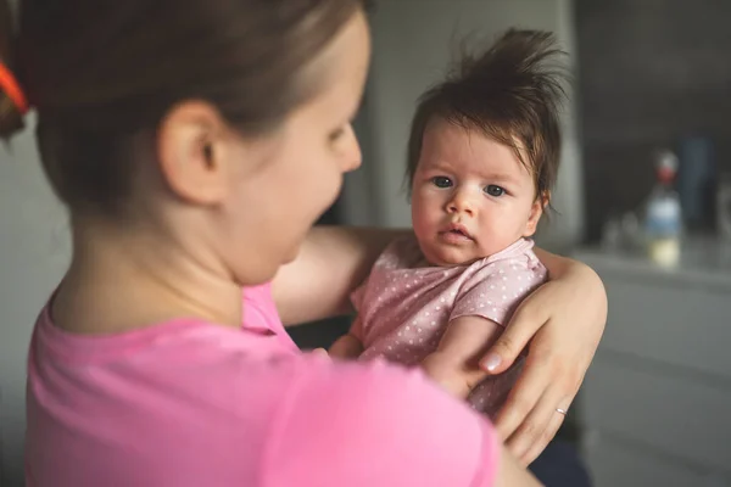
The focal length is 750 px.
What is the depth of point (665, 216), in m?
2.182
